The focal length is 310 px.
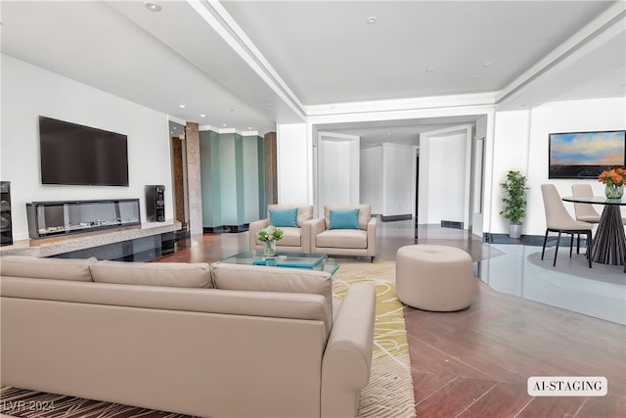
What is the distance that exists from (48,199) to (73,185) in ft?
1.41

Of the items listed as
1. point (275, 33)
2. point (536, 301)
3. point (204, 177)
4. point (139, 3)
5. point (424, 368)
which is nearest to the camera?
point (424, 368)

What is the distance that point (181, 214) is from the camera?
8117mm

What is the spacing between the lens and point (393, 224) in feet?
31.5

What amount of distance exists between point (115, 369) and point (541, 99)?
703cm

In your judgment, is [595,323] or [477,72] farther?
[477,72]

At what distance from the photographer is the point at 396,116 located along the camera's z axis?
6621 millimetres

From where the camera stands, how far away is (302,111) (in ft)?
22.4

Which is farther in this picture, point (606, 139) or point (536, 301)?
point (606, 139)

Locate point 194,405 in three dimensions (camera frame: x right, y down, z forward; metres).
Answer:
(-0.56, 0.93, 1.45)

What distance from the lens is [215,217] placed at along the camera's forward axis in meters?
8.41

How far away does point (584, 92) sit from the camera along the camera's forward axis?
5480mm

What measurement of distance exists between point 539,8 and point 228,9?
3262 mm

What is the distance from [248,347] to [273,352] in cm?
11

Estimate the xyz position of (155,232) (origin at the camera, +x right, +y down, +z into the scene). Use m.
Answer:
(-2.78, 0.41, 5.42)

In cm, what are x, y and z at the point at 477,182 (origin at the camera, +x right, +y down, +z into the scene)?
(383, -61, 714)

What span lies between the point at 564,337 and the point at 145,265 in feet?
9.92

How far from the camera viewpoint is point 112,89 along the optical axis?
503 cm

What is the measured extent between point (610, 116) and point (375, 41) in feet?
17.2

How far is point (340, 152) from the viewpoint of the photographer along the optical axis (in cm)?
988

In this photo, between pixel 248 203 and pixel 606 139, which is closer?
pixel 606 139

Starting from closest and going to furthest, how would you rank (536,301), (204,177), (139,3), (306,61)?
(139,3) < (536,301) < (306,61) < (204,177)

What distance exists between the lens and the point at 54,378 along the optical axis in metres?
1.63
